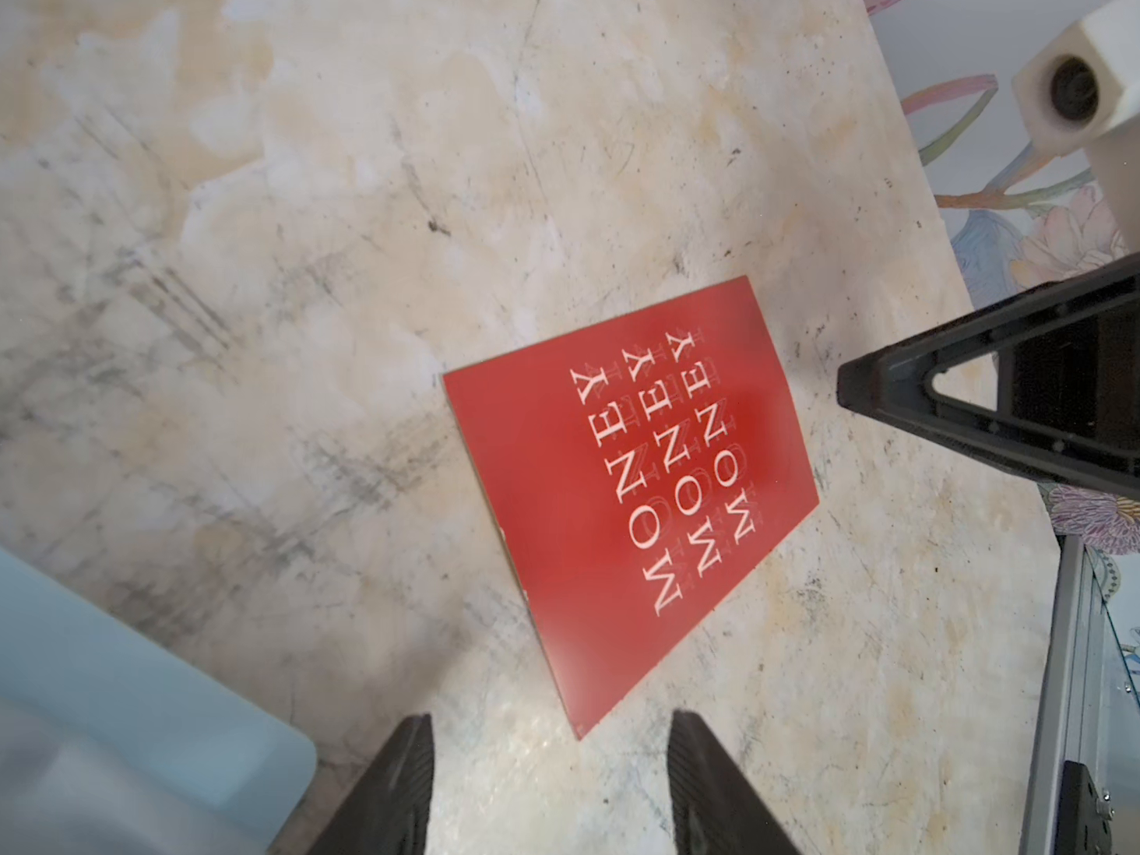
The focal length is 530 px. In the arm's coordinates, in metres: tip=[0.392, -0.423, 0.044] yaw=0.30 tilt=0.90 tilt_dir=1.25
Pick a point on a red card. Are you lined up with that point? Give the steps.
Red card: pixel (632, 431)
Going straight down, the gripper lands at: (478, 712)
Offset right in the image ≈ 0.048 m
Offset up in the image ≈ 0.069 m
Image right, in the arm's axes = (cos(yaw), sin(yaw)) = (cos(0.30), sin(0.30)) = (0.955, 0.296)
Image up, in the arm's axes = (-sin(yaw), cos(yaw)) = (-0.296, 0.955)
Move = offset right * image right + offset up * image up = 0.048 * (0.955, 0.296) + 0.069 * (-0.296, 0.955) = (0.025, 0.080) m
Goal = tip + move = (0.392, -0.423) + (0.025, 0.080) = (0.417, -0.343) m
Length of the move = sqrt(0.025^2 + 0.080^2) = 0.084 m
Lined up (within 0.02 m)? 0.084 >= 0.02, so no
